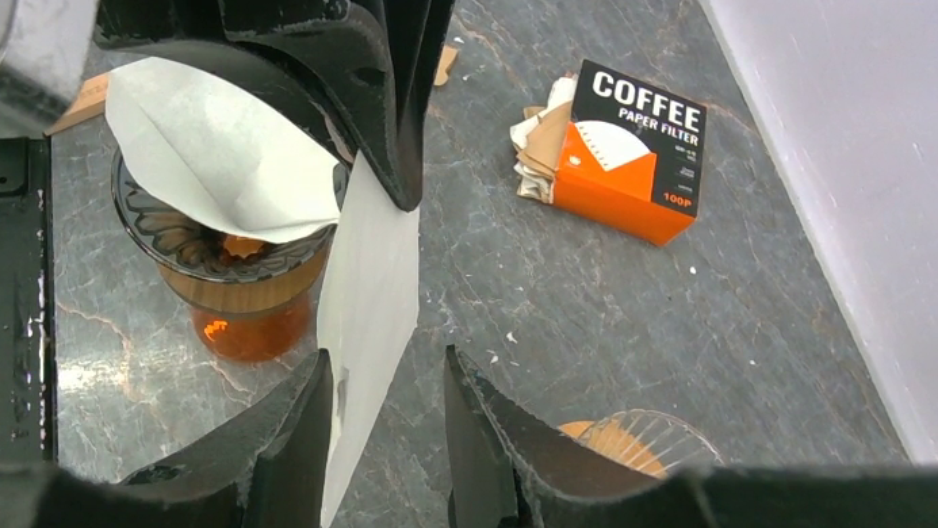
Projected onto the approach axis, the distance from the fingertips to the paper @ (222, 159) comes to 17 centimetres.
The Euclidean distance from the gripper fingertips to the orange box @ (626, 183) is 43 centimetres.
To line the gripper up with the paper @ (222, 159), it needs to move 9 centimetres left.
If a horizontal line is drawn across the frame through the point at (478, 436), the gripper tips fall above it.
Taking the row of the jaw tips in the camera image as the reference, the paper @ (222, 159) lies above it.
